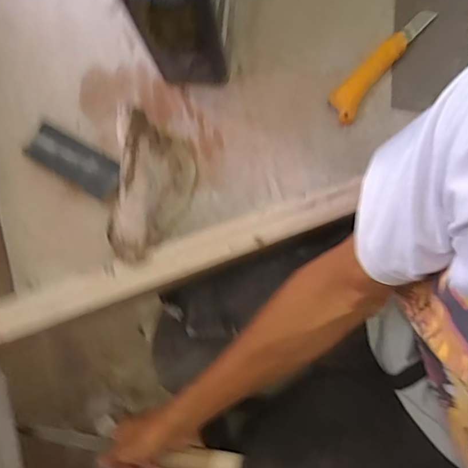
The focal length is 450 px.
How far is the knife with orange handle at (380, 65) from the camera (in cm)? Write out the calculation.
Edge pixels: (428, 10), (339, 121)
Real size ≈ 17.3 cm
Size in pixels = √((428 - 339)² + (121 - 10)²) = 142 px
Distance from the camera = focal length × real size / size in pixels = 450 × 17.3 / 142 = 54.8 cm
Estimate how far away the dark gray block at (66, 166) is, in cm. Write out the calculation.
Edge pixels: (32, 137), (118, 188)
Real size ≈ 11.9 cm
Size in pixels = √((118 - 32)² + (188 - 137)²) = 100 px
Distance from the camera = focal length × real size / size in pixels = 450 × 11.9 / 100 = 53.5 cm
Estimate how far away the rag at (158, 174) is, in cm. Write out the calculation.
Edge pixels: (142, 110), (130, 264)
Real size ≈ 17.5 cm
Size in pixels = √((142 - 130)² + (264 - 110)²) = 154 px
Distance from the camera = focal length × real size / size in pixels = 450 × 17.5 / 154 = 51.1 cm
